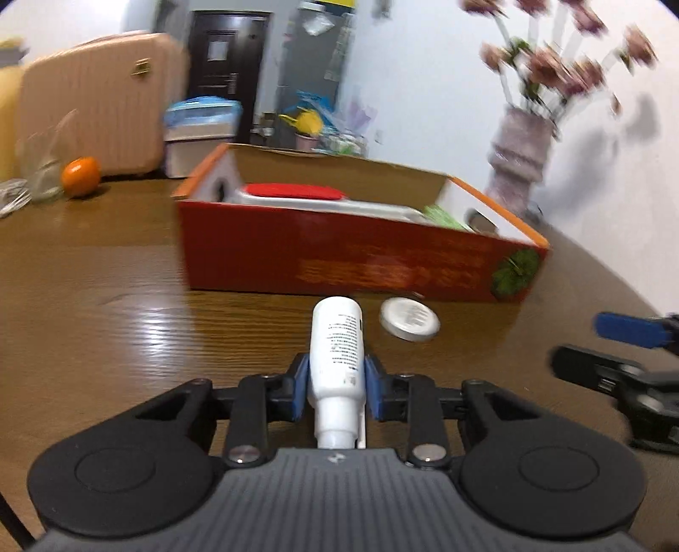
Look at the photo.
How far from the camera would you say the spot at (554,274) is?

Approx. 39.9 cm

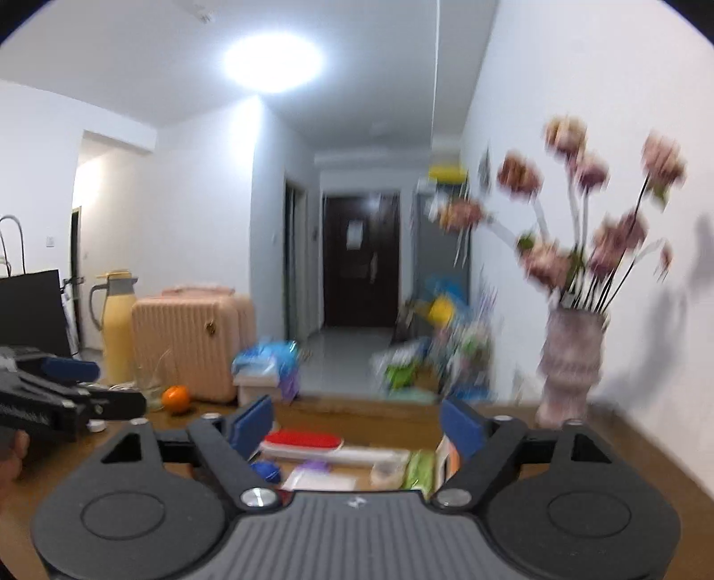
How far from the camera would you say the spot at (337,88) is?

Approx. 258.2 cm

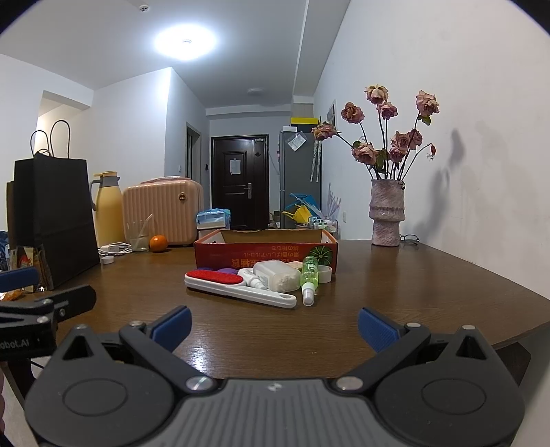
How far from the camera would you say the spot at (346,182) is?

Approx. 217.5 cm

